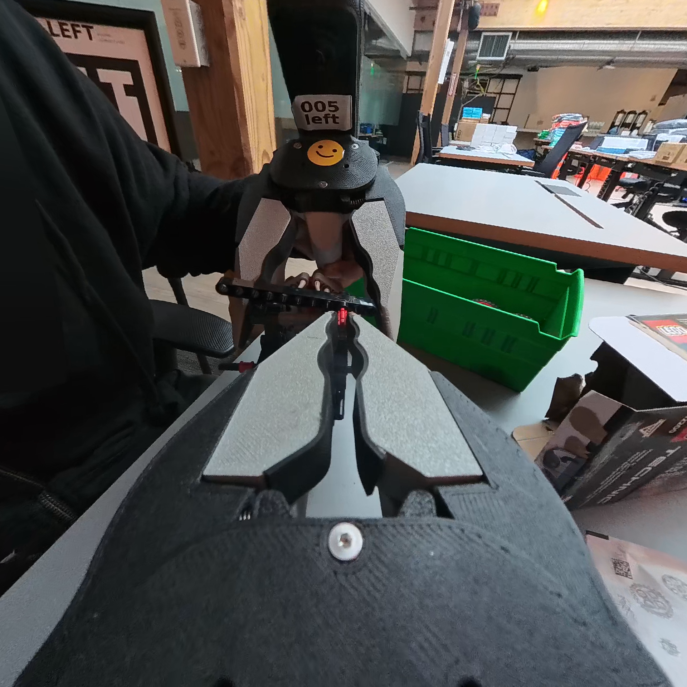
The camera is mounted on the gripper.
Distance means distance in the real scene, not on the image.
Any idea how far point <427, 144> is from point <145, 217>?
363.8 cm.

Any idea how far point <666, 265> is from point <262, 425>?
89.3 cm.

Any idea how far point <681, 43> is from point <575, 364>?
823.9 cm.

